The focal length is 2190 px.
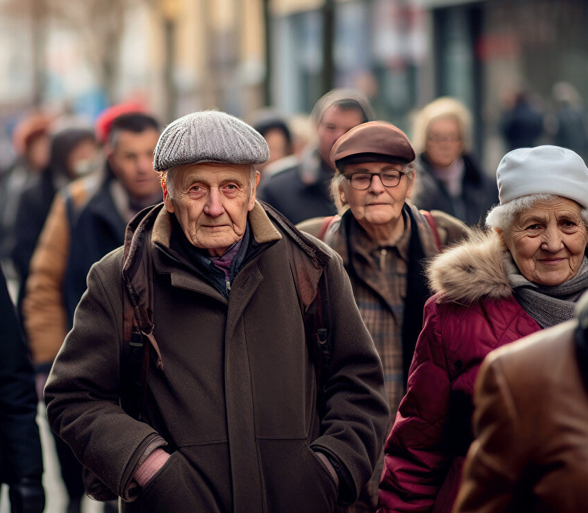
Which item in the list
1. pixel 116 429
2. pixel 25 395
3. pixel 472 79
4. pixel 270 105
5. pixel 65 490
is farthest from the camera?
pixel 472 79

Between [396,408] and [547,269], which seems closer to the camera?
[547,269]

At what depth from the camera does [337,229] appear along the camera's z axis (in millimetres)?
9268

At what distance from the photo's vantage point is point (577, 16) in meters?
33.5

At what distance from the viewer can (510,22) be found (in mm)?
37223

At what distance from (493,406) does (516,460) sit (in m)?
0.13

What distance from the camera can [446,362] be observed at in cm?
662

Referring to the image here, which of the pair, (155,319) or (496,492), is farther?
(155,319)

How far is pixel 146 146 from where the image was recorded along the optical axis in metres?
12.3

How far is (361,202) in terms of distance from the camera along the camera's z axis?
29.6 ft

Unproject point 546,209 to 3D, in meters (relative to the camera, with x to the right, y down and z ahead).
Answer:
(0.79, -0.15, 6.86)

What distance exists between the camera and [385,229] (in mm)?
9108

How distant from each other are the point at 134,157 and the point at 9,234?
13.8 metres

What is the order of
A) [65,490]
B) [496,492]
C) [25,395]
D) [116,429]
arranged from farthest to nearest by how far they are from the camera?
[65,490], [25,395], [116,429], [496,492]

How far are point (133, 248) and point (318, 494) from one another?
0.95 metres

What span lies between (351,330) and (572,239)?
0.77 meters

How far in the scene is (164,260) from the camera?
6.72m

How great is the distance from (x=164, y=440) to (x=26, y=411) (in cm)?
192

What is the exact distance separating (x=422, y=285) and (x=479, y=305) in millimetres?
2209

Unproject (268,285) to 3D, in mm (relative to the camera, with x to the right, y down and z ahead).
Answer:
(-78, 88, 6743)

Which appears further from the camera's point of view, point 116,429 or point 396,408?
point 396,408

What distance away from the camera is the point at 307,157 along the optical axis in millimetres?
12991

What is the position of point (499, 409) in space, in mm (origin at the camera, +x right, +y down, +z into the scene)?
(411, 306, 4369)
